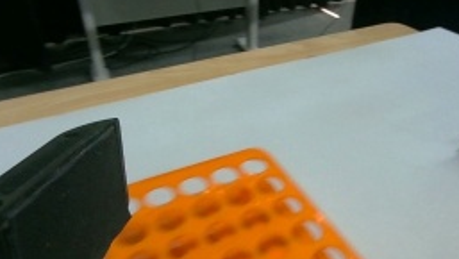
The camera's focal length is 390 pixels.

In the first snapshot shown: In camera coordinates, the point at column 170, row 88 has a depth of 509 millimeters.
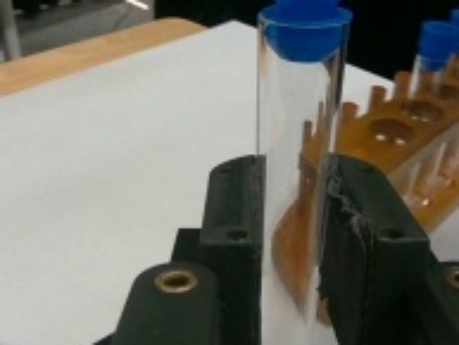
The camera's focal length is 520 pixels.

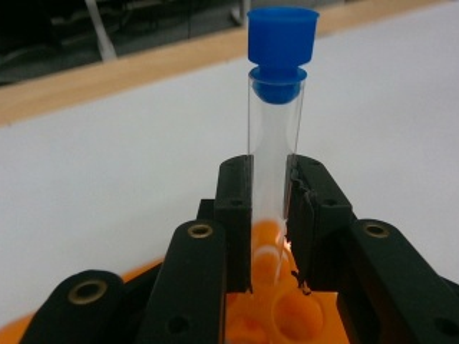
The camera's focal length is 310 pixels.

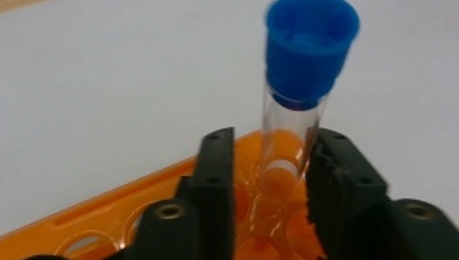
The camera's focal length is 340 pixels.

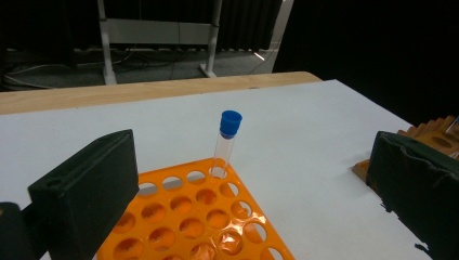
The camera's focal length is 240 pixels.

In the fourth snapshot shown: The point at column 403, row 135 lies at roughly 184 millimeters from the camera.
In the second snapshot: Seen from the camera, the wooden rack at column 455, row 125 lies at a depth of 249 millimeters.
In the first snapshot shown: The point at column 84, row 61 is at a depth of 1996 millimeters.
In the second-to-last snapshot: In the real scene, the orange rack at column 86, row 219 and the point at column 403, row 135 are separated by 160 millimeters, point to point.
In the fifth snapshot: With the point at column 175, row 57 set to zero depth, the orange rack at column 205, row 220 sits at -1936 millimeters.
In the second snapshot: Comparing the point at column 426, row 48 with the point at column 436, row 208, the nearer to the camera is the point at column 426, row 48.
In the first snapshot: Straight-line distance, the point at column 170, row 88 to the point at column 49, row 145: 434 millimeters.
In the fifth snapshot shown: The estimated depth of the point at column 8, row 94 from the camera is 363 millimeters.
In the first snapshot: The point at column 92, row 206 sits 79 millimeters from the camera.
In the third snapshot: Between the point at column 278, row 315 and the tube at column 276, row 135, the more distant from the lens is the point at column 278, row 315.
